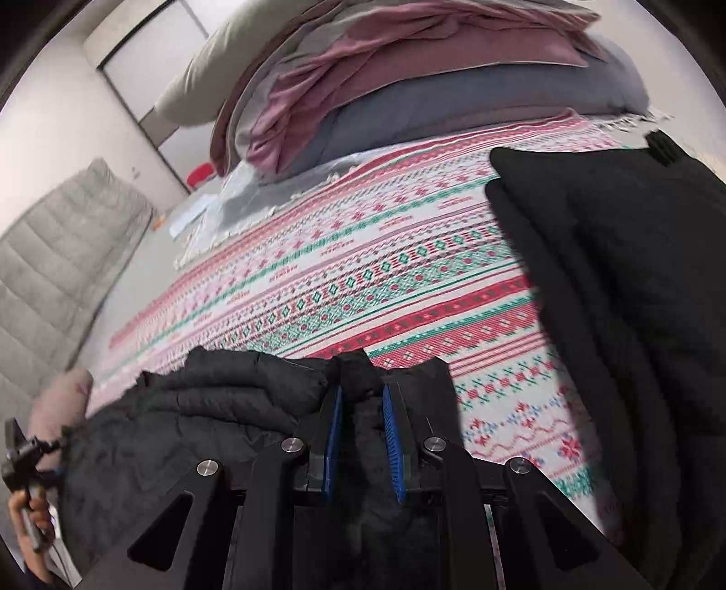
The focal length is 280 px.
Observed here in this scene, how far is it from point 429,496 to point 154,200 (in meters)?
2.200

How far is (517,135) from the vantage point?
33.3 cm

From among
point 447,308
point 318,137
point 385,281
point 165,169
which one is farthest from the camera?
point 165,169

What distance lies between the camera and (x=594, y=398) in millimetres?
92

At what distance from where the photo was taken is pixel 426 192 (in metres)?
0.311

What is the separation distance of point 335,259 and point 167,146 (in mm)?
2300

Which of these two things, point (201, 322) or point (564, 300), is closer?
point (564, 300)

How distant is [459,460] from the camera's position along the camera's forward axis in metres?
0.067

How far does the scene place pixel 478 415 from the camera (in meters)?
0.145

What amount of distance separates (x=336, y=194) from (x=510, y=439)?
373 millimetres

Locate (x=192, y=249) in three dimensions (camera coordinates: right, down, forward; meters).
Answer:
(-0.392, -0.111, 0.557)

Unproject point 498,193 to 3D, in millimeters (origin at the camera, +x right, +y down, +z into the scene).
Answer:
(121, -93, 221)

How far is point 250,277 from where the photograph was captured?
350 mm

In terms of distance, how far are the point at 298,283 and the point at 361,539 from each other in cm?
25.1

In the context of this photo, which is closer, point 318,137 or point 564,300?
point 564,300

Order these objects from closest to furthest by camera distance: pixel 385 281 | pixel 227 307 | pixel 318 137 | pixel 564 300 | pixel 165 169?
pixel 564 300
pixel 385 281
pixel 227 307
pixel 318 137
pixel 165 169

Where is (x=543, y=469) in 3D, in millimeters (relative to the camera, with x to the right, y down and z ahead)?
(100, 93, 108)

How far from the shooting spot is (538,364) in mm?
148

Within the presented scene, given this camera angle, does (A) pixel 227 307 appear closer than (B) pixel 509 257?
No

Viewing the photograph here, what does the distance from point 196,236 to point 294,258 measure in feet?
1.480

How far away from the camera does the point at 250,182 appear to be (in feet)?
2.270

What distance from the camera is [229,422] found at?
15.8 centimetres

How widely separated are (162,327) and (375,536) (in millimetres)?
471
